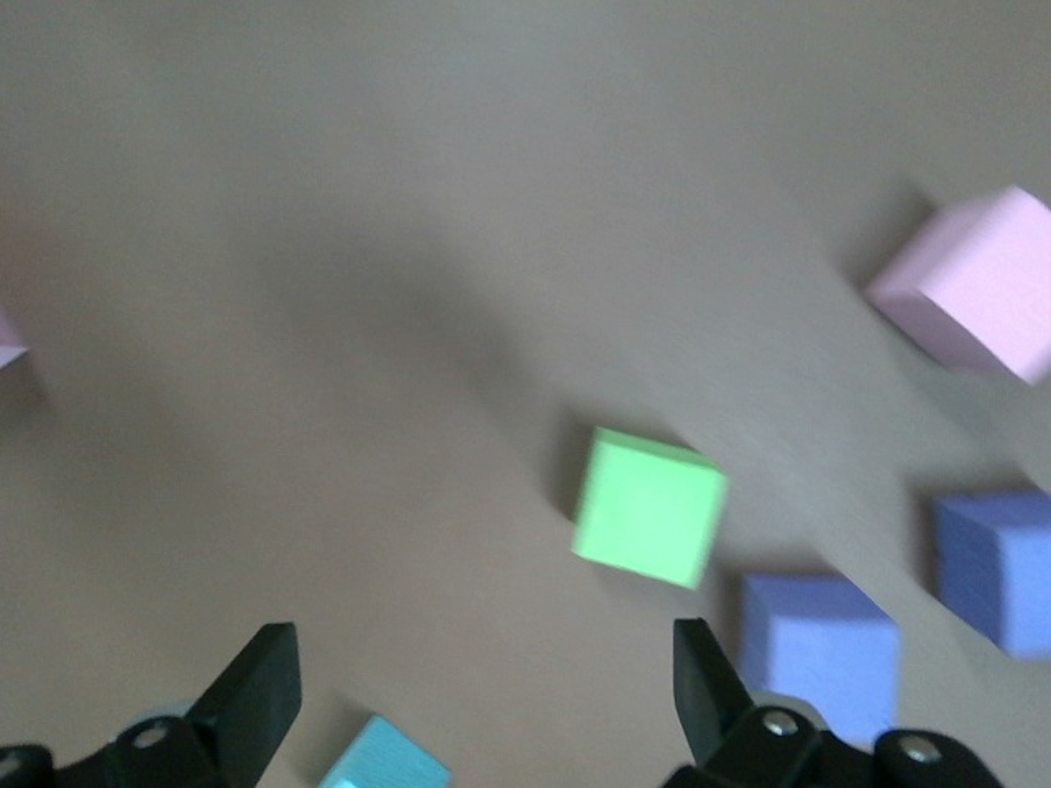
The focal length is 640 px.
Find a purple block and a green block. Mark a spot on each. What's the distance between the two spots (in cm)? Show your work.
Purple block: at (969, 286), depth: about 28.3 cm
Green block: at (651, 496), depth: about 30.8 cm
Difference in the image plane: about 17.0 cm
Depth difference = 30.8 - 28.3 = 2.5 cm
Straight-line distance = sqrt(difference in the image plane^2 + depth difference^2) = sqrt(17.0^2 + 2.5^2) = 17.2 cm
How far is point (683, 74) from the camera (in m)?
0.344
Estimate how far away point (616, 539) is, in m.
0.311
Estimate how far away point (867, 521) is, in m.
0.355
